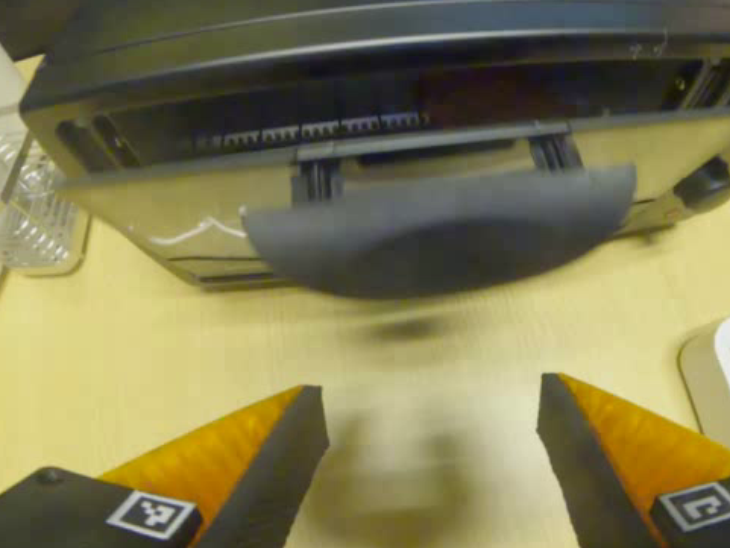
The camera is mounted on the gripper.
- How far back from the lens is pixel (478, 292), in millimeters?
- About 271 millimeters.
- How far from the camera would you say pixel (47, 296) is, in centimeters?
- Somewhere near 29.9 centimeters.
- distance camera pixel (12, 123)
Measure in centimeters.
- 26.4 centimeters.
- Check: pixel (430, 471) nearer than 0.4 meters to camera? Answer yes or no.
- Yes
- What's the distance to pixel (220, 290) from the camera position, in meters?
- 0.285 meters or so.
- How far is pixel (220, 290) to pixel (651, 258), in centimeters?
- 26.5 centimeters
